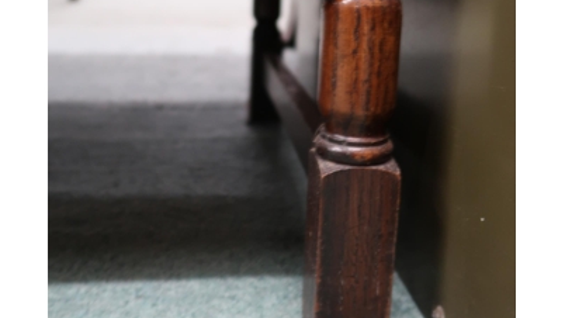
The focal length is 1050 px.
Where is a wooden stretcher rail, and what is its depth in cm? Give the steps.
Location: (293, 106)
Edge pixels: (270, 54), (307, 166)
Span in the image = sqrt((307 - 270)^2 + (166 - 54)^2) = 118 px
Real span: about 9.7 cm
Depth = focal length * real span / span in the image = 1050 * 9.7 / 118 = 86.3 cm
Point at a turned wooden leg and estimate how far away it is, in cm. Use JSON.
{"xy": [354, 158], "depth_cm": 62.2}
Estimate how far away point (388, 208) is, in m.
0.63
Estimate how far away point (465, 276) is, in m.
0.62
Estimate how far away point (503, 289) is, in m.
0.57
